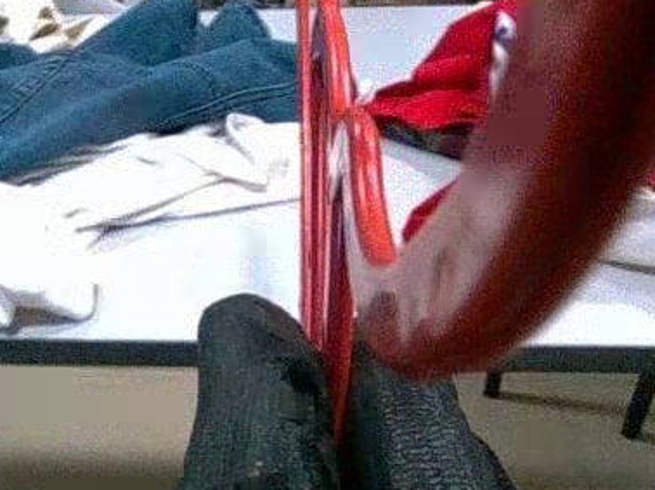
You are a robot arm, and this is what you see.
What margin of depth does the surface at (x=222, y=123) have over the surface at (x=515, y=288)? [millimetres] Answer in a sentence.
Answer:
Taking the surface at (x=515, y=288) as the reference, the surface at (x=222, y=123) is farther away by 424 mm.
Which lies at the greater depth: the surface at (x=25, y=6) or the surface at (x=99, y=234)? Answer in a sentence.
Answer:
Of the surface at (x=25, y=6) and the surface at (x=99, y=234), the more distant from the viewpoint is the surface at (x=25, y=6).
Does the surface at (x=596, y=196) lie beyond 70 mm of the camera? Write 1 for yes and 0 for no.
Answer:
0
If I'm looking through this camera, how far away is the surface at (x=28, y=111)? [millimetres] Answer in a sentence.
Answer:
The surface at (x=28, y=111) sits 434 mm from the camera.
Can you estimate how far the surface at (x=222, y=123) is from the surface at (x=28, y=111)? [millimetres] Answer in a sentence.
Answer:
The distance separating the surface at (x=28, y=111) and the surface at (x=222, y=123) is roughly 125 mm.
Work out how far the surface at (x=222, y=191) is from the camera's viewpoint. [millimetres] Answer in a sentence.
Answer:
Looking through the camera, the surface at (x=222, y=191) is about 422 mm away.
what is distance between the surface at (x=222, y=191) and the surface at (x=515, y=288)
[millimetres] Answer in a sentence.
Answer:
From the surface at (x=222, y=191) to the surface at (x=515, y=288) it is 380 mm.
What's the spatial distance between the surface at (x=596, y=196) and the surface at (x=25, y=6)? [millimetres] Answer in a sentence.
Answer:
As the crow flies, the surface at (x=596, y=196) to the surface at (x=25, y=6) is 719 mm.
